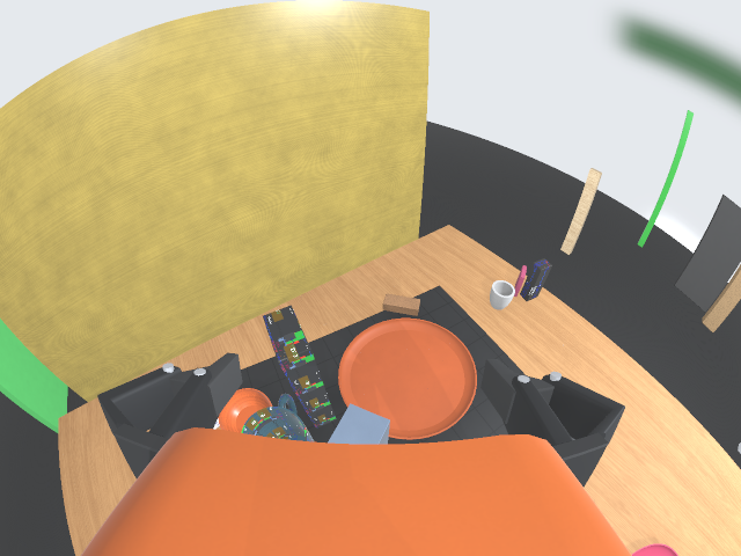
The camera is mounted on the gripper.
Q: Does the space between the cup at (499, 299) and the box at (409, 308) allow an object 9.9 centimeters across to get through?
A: yep
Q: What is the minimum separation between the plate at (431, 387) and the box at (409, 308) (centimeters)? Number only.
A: 2.0
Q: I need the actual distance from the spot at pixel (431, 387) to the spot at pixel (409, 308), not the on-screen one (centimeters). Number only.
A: 15.6
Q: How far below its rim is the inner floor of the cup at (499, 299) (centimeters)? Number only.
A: 4.0
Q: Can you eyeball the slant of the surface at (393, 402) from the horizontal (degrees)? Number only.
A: 0
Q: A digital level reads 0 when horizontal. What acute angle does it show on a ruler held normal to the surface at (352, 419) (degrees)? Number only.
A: 90
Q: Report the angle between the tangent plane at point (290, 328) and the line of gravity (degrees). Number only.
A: 90
